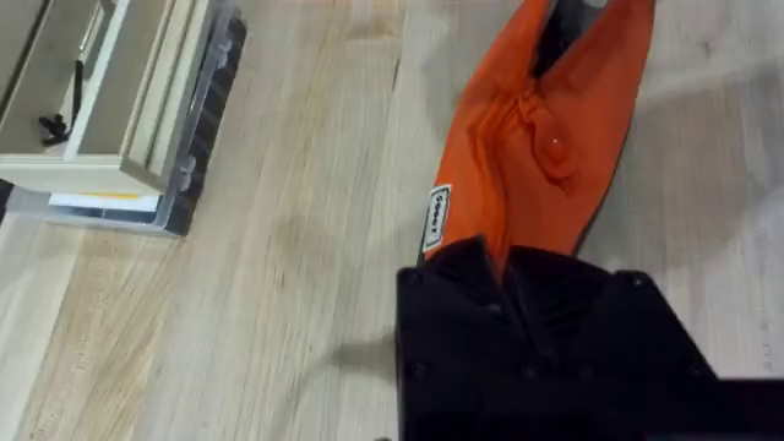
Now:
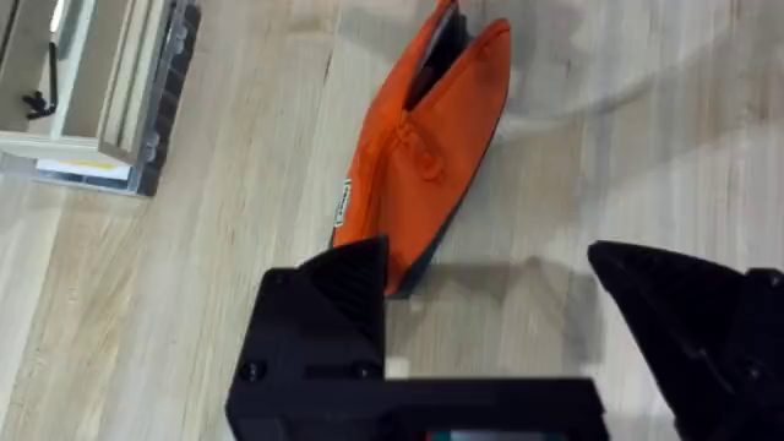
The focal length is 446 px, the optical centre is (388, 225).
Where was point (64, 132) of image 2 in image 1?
[81, 151]
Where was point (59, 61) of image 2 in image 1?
[85, 82]
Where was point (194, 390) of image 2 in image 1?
out of view
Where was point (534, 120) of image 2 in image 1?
[671, 115]
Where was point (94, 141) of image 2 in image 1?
[117, 159]
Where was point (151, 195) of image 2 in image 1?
[183, 233]
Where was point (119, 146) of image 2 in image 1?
[147, 168]
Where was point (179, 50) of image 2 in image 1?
[222, 64]
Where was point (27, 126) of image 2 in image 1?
[41, 151]
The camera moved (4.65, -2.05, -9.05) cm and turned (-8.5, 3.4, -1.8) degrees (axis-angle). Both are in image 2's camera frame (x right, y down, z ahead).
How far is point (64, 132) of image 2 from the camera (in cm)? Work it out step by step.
Same point in image 1: (81, 151)
Lens distortion: small
With the camera's turn undone = (81, 151) rotated by (8.5, -3.4, 1.8) degrees = (31, 65)
Parallax in y = 65 - 132 = -67 px
Pixels from centre = 65 - 225 = -160 px
Depth = (focal length × move down - pixels from centre × move ahead) / parallax = (446 × (-2.05) - (-160) × (-9.05)) / (-67) = (-914.3 - 1448) / (-67) = -2362.3 / (-67) = 35.3 cm
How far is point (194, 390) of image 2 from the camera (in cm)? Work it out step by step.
Same point in image 1: out of view, so can't triangulate
Estimated depth ≈ 37.7 cm
